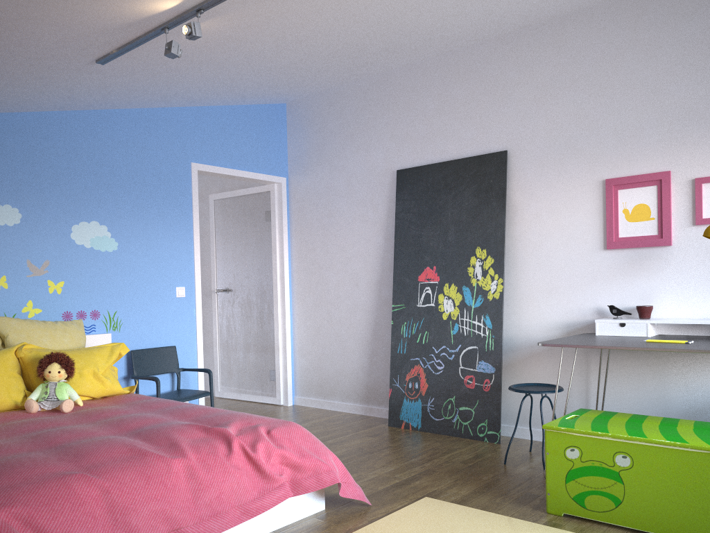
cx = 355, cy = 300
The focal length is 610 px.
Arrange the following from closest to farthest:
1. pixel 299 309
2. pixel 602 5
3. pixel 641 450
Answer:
1. pixel 641 450
2. pixel 602 5
3. pixel 299 309

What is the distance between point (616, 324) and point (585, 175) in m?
0.99

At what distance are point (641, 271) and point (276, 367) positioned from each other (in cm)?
330

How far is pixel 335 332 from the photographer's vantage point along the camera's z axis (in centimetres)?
543

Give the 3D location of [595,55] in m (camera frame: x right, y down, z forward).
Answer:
(1.52, -1.55, 3.89)

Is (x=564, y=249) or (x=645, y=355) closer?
(x=645, y=355)

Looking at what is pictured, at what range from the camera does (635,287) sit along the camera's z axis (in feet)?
12.4

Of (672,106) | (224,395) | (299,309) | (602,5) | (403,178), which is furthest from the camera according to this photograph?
(224,395)

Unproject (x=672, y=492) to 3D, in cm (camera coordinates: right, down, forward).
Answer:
(130, 79, 252)

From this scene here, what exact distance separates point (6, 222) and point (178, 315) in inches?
54.9

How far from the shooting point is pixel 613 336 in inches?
144

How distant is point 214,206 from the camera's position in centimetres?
623

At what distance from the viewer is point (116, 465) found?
2.33m

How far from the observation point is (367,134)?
5116mm

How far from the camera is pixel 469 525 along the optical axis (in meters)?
2.74

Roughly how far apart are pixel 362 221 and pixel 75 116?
2285mm

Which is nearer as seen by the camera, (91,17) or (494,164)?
(91,17)

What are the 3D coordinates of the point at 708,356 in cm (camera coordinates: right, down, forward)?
(203, 32, 353)

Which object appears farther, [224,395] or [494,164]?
[224,395]

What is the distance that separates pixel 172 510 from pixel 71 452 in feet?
1.61

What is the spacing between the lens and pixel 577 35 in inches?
156

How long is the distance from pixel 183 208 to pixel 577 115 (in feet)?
9.80

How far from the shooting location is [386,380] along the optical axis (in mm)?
5071
